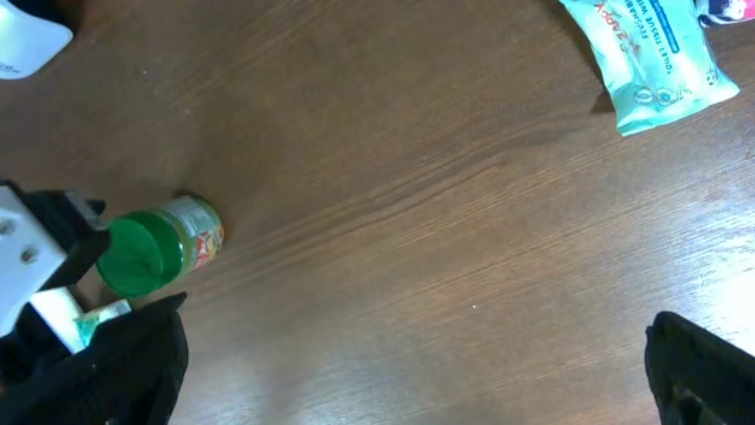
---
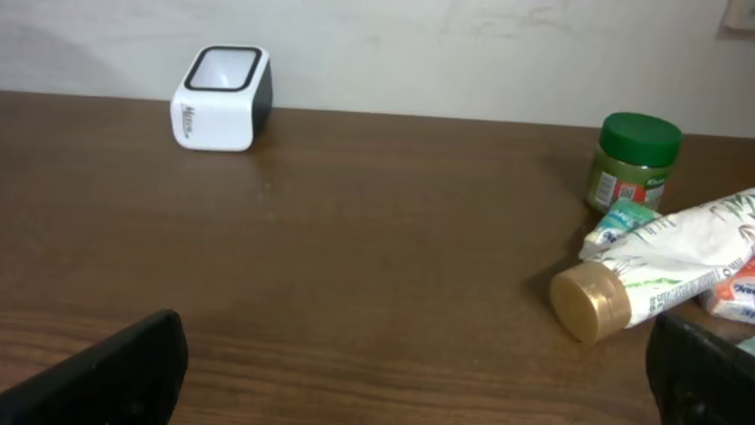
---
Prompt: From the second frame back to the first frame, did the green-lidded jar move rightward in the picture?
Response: No

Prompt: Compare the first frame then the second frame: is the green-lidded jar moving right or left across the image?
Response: Right

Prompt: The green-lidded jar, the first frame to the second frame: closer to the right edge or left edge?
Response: Right edge

